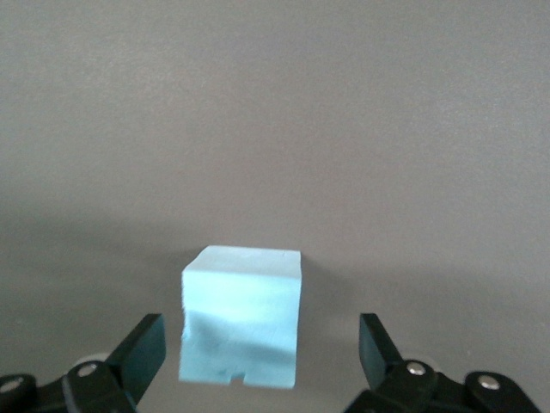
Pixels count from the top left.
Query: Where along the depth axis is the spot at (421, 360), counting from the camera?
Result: The depth is 22.8 centimeters.
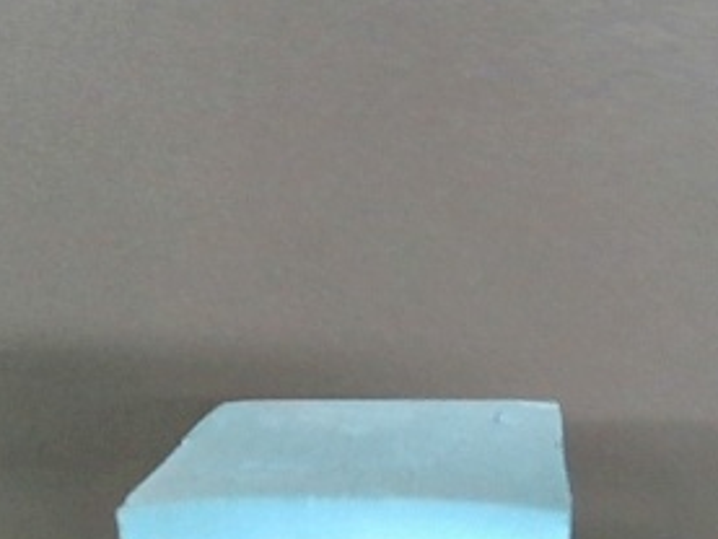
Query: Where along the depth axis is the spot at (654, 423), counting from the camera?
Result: The depth is 24.9 centimeters.
